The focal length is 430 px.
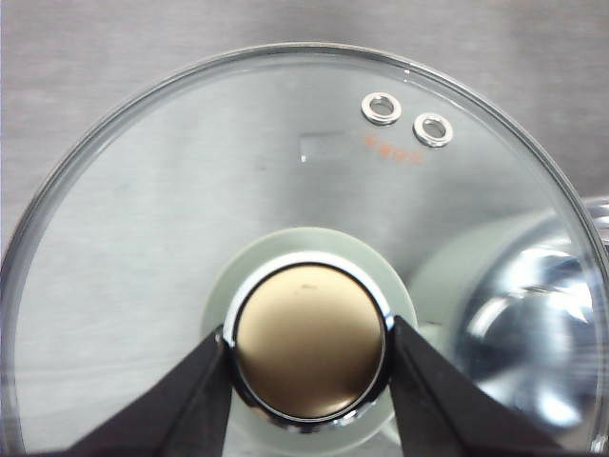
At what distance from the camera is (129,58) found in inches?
16.50

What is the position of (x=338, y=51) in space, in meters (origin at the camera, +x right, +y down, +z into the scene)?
(0.009, -0.073, 0.181)

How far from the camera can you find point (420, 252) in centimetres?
37.8

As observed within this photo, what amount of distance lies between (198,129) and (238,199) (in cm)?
7.1

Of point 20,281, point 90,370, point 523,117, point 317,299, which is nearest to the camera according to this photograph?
point 317,299

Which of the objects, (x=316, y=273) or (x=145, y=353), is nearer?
(x=316, y=273)

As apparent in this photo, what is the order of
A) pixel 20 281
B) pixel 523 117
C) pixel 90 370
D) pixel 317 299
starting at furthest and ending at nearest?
1. pixel 523 117
2. pixel 90 370
3. pixel 20 281
4. pixel 317 299

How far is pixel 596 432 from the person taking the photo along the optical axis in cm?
16.5

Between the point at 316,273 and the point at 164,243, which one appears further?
the point at 164,243

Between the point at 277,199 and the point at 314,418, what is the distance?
12.06 inches

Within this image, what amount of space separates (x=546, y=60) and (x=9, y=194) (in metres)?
0.53

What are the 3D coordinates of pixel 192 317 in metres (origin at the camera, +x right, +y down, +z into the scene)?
(-0.110, 0.079, 0.383)

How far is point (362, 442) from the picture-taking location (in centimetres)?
12.3

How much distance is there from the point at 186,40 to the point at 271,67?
28.7 centimetres

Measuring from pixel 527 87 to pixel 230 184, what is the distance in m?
0.31

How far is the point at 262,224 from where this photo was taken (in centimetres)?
40.1

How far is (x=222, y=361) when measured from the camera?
102 millimetres

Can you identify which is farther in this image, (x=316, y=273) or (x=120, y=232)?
(x=120, y=232)

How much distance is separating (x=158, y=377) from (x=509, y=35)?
47.2cm

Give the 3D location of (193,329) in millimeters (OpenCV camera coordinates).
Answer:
(-108, 90, 381)

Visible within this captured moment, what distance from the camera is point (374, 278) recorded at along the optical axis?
13.1 cm

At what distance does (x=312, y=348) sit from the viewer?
11.2cm

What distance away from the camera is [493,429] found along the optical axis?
0.07 metres
